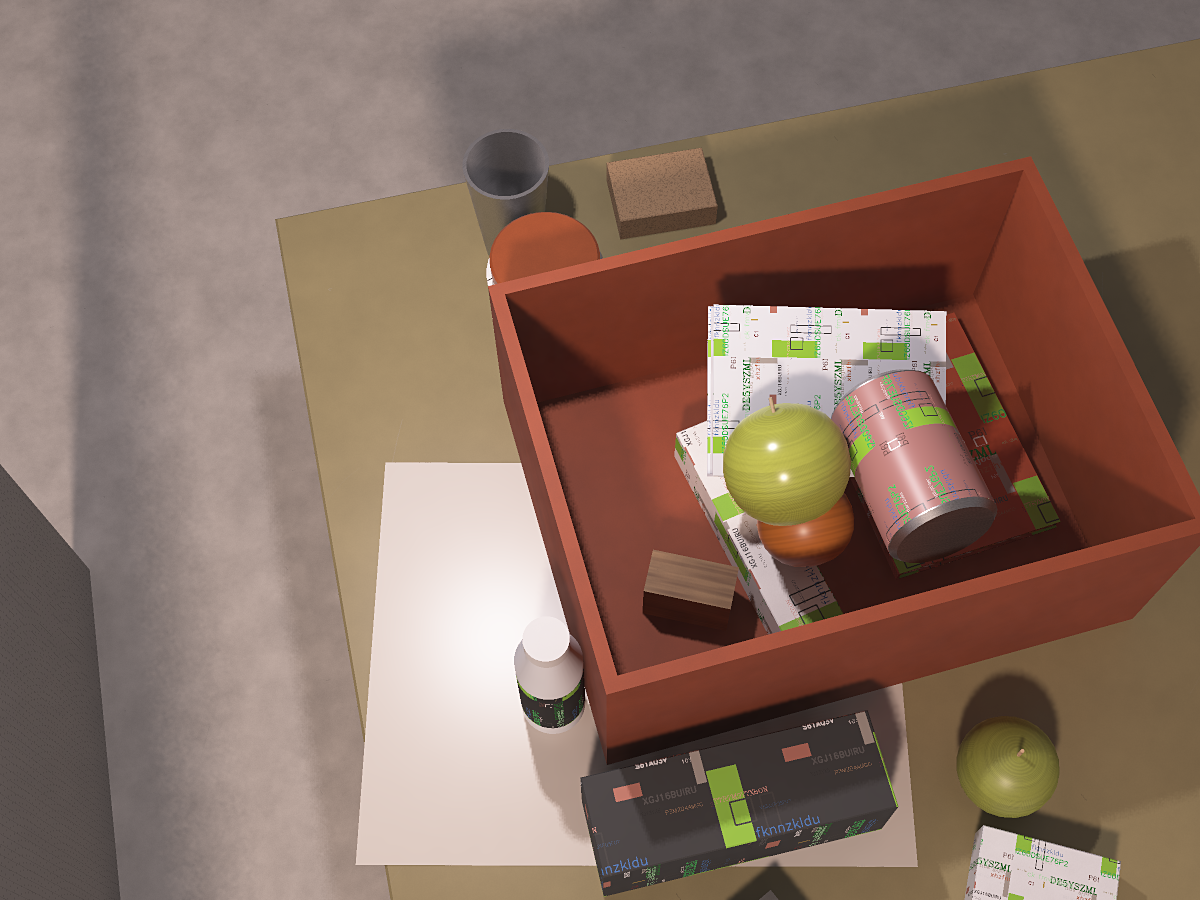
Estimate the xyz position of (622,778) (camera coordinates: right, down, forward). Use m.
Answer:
(0.015, 0.214, 0.986)

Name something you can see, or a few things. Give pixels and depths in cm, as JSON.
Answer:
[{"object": "bottle", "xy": [550, 676], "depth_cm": 97.1}, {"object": "cup", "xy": [505, 175], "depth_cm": 120.8}]

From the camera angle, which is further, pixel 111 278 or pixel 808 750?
pixel 111 278

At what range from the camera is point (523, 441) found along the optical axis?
3.526 feet

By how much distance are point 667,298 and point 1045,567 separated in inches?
13.06

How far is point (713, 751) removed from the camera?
0.993 metres

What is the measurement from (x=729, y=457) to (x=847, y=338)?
138 millimetres

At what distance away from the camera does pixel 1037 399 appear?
1152mm

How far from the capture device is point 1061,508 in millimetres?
1142

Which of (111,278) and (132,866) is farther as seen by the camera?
(111,278)

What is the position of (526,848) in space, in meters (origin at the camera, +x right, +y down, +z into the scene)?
(-0.050, 0.274, 1.037)

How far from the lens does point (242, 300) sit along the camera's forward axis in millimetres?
1964

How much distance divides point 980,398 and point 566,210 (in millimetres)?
374

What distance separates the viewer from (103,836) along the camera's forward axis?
1.620 m

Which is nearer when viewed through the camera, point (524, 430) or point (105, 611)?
point (524, 430)

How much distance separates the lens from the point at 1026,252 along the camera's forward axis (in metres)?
1.105

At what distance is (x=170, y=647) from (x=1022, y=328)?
3.519ft

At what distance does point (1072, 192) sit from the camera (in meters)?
1.273
